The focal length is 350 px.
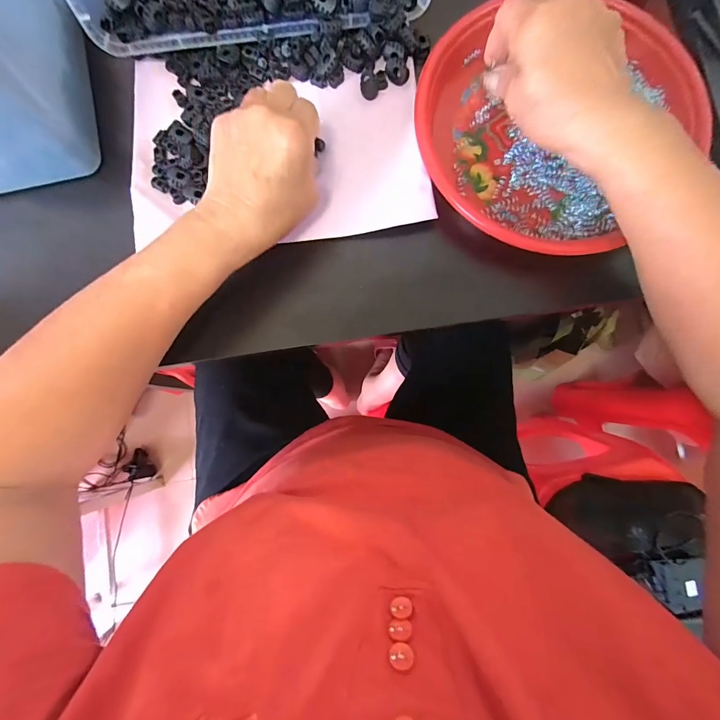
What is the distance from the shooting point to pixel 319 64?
322 millimetres

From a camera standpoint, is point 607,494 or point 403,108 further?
point 607,494

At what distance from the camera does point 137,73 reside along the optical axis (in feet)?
1.110

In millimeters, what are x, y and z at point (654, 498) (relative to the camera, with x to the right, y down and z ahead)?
(419, 197, 481)

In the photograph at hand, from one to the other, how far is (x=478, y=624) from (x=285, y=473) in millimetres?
220

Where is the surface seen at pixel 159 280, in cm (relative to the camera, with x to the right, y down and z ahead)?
(-13.1, -5.2, 23.3)

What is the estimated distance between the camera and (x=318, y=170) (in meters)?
0.318

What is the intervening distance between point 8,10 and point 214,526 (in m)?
0.375

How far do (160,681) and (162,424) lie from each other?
1014 millimetres

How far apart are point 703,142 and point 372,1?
30.7cm

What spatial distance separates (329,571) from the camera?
0.208m

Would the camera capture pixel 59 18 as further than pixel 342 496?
Yes

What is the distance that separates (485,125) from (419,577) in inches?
14.28

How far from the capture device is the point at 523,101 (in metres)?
0.233

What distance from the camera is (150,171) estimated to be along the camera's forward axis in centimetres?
31.7

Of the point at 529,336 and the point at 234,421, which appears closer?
the point at 234,421

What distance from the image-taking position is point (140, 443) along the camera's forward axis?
102.8 centimetres

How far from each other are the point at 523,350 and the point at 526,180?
49.1cm

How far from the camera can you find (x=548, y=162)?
11.76 inches

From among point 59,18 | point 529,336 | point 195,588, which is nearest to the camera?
point 195,588

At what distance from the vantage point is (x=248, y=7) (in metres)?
0.302

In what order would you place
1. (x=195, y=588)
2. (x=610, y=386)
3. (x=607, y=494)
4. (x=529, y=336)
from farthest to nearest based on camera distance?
(x=610, y=386) → (x=529, y=336) → (x=607, y=494) → (x=195, y=588)

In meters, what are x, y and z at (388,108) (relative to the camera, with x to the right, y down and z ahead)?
(0.026, -0.230, 0.318)
